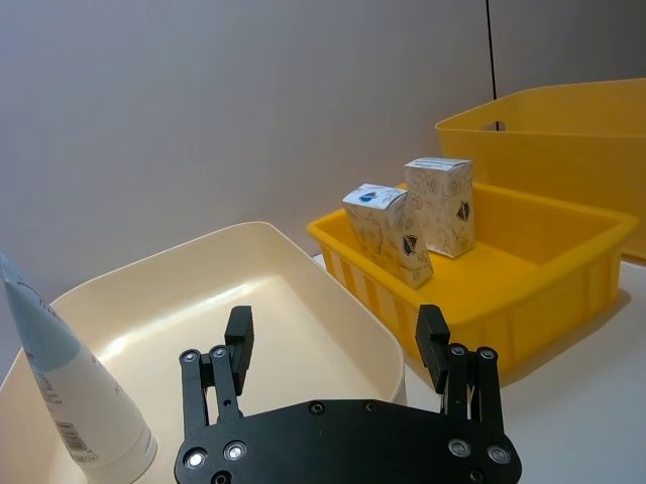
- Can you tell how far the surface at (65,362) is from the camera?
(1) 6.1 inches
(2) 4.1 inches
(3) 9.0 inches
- 3
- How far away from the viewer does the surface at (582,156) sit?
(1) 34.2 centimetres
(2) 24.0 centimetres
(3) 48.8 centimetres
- 1
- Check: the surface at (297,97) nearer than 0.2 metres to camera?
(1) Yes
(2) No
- 2
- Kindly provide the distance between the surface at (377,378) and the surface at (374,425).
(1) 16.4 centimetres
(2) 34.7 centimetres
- 1
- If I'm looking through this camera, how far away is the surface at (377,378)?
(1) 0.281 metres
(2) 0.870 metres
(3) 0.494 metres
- 1
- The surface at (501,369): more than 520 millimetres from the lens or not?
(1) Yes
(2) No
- 2
